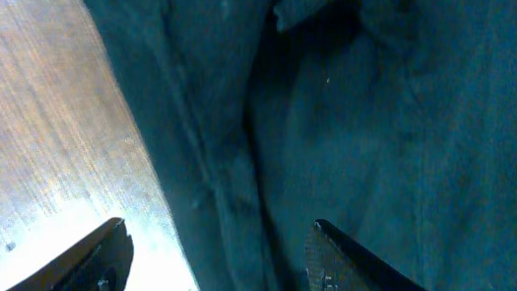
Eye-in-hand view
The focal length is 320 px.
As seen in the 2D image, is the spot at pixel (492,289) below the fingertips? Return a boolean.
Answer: True.
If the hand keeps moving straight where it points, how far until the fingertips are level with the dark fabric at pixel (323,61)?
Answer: 0.041 m.
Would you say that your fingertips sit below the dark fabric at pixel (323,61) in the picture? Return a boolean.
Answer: True.
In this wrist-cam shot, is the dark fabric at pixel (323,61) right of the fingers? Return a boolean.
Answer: True
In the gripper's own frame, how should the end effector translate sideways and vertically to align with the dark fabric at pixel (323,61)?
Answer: Right 0.038 m, up 0.042 m.
